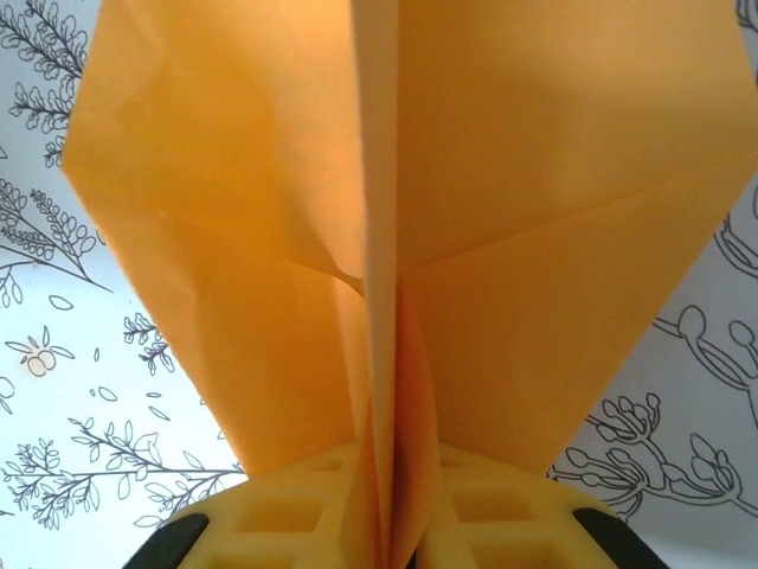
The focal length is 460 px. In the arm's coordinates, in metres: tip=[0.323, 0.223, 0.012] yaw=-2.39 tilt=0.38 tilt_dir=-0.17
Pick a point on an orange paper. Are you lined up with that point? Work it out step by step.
Orange paper: at (400, 225)
Spot straight below the gripper: (388, 460)
Error right in the picture ≈ 0.003 m
Error up in the picture ≈ 0.048 m
Picture right, in the arm's axes = (cos(yaw), sin(yaw)) = (cos(-2.39), sin(-2.39)) = (-0.731, -0.683)
Picture up, in the arm's axes = (-sin(yaw), cos(yaw)) = (0.683, -0.731)
Move = error right · picture right + error up · picture up = 0.003 · (-0.731, -0.683) + 0.048 · (0.683, -0.731) = (0.031, -0.037) m
Goal = tip + move = (0.323, 0.223) + (0.031, -0.037) = (0.354, 0.186) m
Distance to move = √(0.031² + (-0.037)²) = 0.048 m
Lined up (within 0.02 m)? 0.048 ≥ 0.02, so no
